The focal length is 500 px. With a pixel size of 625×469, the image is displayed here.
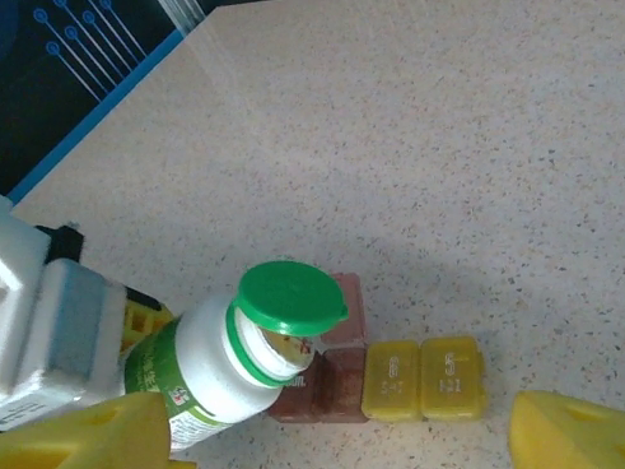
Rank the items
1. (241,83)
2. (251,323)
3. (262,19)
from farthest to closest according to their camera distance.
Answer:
(262,19), (241,83), (251,323)

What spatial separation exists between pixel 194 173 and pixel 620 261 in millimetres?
385

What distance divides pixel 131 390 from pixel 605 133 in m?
0.319

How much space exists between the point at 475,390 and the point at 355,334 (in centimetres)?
7.1

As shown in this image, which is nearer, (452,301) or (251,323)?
(251,323)

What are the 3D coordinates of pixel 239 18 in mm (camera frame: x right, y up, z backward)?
(-106, 318, -733)

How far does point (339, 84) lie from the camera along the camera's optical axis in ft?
1.633

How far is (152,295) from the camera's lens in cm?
41.5

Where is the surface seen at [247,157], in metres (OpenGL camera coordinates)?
(-0.062, 0.075, -0.485)

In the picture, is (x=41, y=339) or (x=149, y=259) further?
(x=149, y=259)

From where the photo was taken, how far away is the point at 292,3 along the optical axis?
68.5cm

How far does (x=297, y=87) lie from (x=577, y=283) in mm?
360

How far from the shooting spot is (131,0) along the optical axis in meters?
0.785

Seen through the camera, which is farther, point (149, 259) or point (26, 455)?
point (149, 259)

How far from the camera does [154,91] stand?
27.21 inches

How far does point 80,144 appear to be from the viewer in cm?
68.3

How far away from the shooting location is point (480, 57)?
1.406 feet

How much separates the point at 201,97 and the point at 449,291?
0.436 metres

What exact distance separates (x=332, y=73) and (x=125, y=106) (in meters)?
0.337

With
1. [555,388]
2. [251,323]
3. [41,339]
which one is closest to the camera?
[41,339]

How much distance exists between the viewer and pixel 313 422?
10.73 inches

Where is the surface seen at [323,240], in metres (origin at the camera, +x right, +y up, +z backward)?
(0.009, -0.004, -0.370)

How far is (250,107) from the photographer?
1.795 feet
